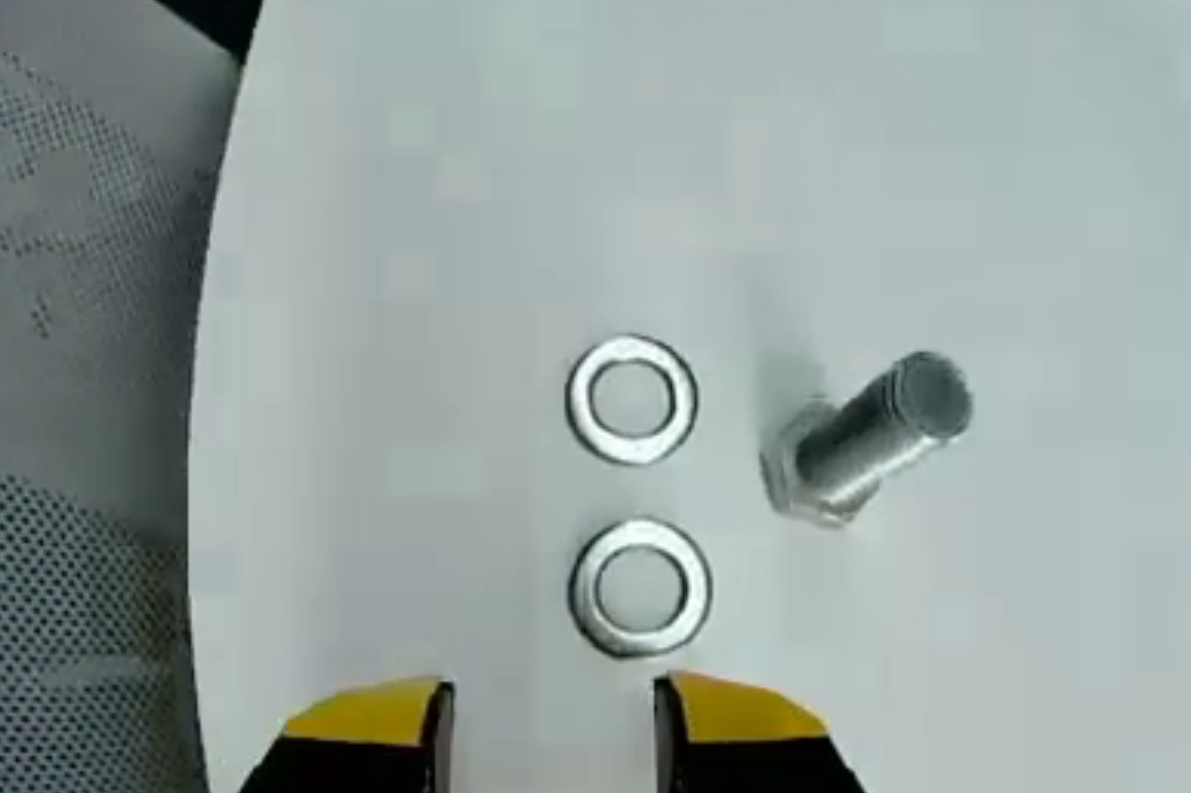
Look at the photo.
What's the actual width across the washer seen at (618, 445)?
roughly 1.4 inches

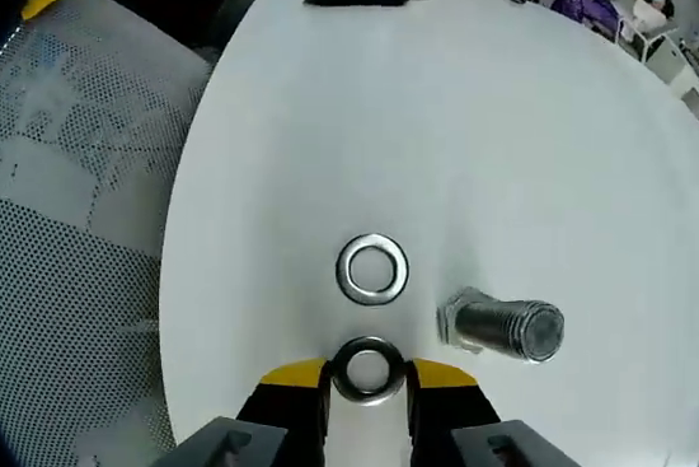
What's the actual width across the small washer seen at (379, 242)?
roughly 1.4 inches

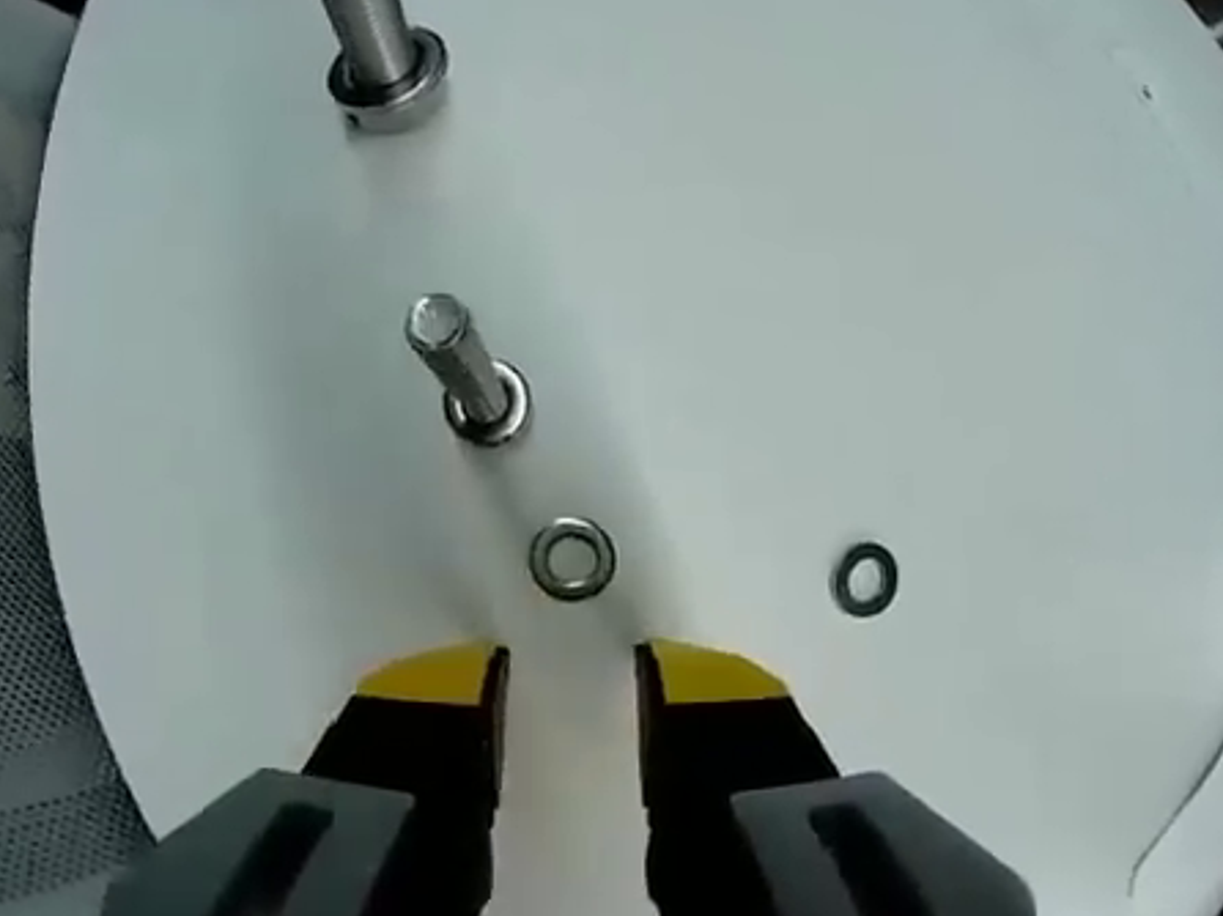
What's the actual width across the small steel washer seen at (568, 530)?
roughly 0.8 inches

